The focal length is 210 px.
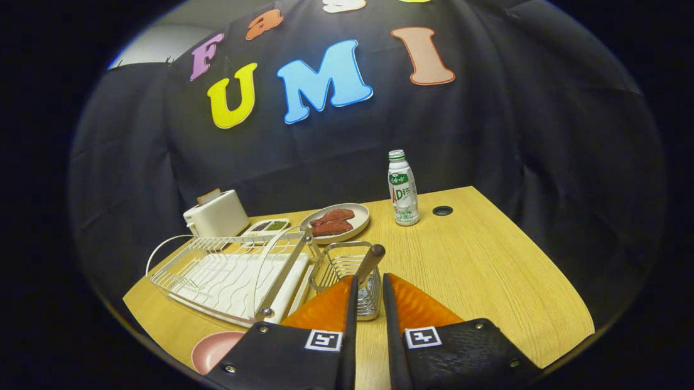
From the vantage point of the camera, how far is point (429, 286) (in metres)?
0.260

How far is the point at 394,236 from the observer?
430mm

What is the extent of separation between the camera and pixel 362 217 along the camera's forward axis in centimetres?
55.6

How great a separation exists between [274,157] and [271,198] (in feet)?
0.614

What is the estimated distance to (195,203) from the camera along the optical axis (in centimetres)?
87.6

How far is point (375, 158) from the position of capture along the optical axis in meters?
0.644

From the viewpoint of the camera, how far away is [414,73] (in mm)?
517

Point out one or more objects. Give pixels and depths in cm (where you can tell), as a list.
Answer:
- small wire basket (338, 270)
- drink bottle (403, 189): 43.3 cm
- wooden table (495, 276): 22.4 cm
- white toaster (217, 214): 56.9 cm
- white dish rack (231, 273): 39.8 cm
- pink plate (212, 348)

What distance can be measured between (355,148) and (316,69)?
365 mm

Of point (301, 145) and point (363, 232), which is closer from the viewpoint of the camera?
point (363, 232)

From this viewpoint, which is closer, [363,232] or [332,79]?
[363,232]

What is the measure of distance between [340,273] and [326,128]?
0.516m

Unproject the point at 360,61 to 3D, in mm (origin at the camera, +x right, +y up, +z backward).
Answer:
(28, 508, -541)

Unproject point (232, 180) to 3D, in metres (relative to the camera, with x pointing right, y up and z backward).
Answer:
(-0.496, 0.073, -0.791)

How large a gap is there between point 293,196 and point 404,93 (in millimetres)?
568

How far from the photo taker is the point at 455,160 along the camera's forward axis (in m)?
0.595

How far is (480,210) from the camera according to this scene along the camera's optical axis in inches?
16.83

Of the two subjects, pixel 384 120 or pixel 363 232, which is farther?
pixel 384 120
